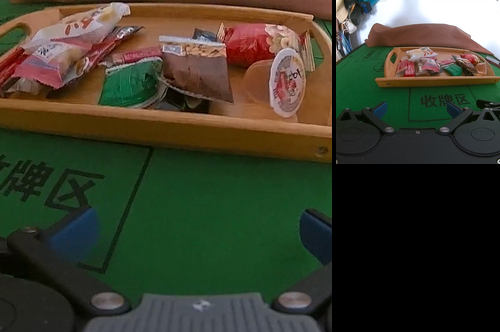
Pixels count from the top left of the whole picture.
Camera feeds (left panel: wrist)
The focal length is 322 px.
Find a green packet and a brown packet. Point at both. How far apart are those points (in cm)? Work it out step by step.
Green packet: pixel (127, 82), depth ≈ 22.6 cm
Brown packet: pixel (202, 71), depth ≈ 22.2 cm
Offset in the image plane ≈ 5.5 cm
Depth offset = 22.6 - 22.2 = 0.4 cm
Total distance = √(offset in the image plane² + depth offset²) = √(5.5² + 0.4²) = 5.5 cm
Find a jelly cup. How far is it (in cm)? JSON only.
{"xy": [286, 83], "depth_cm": 21.5}
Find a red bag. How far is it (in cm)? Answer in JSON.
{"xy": [249, 43], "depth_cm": 25.6}
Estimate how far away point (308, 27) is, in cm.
30.6
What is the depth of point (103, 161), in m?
0.202
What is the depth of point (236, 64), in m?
0.267
